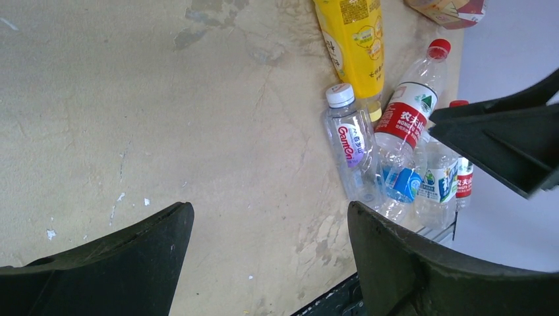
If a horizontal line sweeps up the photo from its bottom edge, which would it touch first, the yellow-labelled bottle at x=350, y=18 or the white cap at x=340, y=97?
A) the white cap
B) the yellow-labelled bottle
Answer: A
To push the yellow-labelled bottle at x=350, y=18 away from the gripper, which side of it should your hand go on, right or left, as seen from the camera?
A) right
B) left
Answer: B
